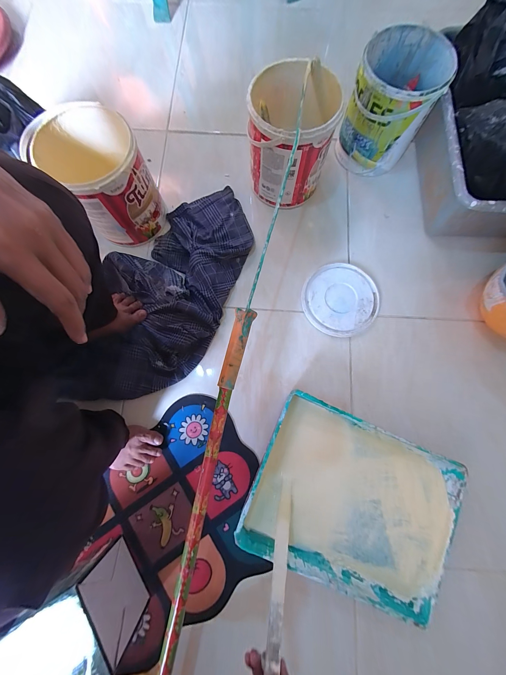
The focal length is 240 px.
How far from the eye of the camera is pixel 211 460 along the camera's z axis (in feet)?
1.170

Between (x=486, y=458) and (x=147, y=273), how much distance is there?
83.9cm

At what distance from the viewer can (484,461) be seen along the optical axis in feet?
1.622

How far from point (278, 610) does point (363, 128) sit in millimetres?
889

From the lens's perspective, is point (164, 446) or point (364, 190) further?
point (364, 190)

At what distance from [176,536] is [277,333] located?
0.460 m

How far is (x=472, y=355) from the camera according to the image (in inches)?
21.53

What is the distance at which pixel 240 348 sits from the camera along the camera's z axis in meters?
0.380

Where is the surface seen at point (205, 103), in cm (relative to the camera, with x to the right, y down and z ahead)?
(-20.4, -99.9, 101.0)

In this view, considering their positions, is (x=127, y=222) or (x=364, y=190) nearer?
(x=127, y=222)

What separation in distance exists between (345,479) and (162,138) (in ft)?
3.158

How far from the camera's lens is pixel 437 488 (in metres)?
0.446

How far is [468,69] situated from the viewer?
1.636 feet

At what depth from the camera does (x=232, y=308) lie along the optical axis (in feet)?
1.835

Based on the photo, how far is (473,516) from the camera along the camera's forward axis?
0.473 metres

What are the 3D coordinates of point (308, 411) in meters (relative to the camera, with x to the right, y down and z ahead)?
(0.116, 0.154, 0.493)

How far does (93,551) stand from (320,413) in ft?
1.639

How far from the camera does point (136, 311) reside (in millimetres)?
538

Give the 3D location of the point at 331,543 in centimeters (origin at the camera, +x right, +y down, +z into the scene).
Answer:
(14.6, 38.2, 43.9)

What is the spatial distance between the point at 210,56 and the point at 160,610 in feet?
5.397
